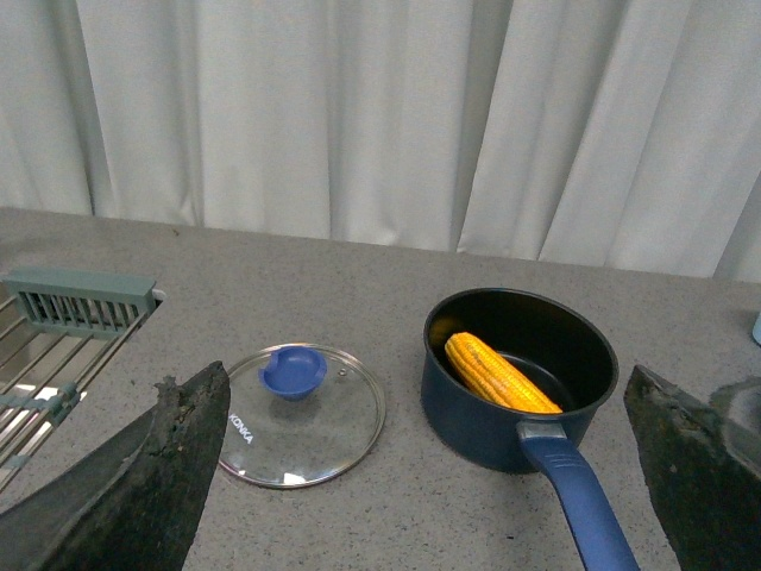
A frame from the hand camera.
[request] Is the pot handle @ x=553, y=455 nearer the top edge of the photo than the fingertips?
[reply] no
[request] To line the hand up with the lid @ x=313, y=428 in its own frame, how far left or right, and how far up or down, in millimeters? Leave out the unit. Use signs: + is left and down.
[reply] [71, 255]
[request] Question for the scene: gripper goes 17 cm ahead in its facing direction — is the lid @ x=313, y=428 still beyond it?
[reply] yes
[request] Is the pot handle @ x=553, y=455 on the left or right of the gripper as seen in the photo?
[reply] right
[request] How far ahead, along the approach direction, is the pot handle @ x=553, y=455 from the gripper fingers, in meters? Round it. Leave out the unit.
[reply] 0.14
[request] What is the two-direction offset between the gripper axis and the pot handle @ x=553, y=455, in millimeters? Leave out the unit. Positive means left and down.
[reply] [-107, 187]
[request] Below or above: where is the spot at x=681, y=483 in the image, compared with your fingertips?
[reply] below
